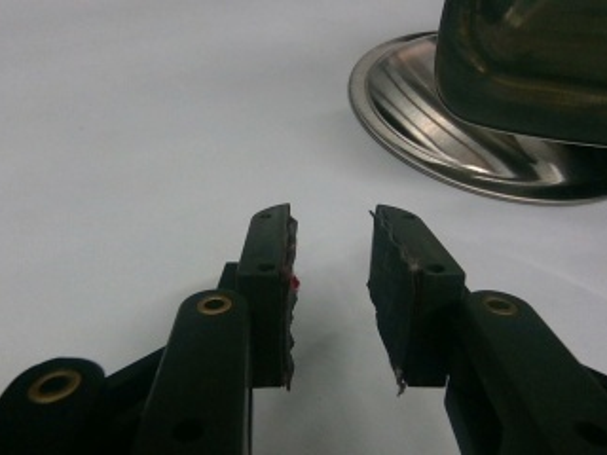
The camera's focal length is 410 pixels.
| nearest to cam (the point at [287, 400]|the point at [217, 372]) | the point at [217, 372] |
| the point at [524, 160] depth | 6.8 inches |
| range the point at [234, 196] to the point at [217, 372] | 4.3 inches |
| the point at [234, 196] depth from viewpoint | 6.1 inches |
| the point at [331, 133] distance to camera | 7.2 inches |
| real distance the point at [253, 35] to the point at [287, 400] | 8.4 inches |
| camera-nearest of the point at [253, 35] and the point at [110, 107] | the point at [110, 107] |
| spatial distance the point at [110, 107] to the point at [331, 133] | 4.1 inches |
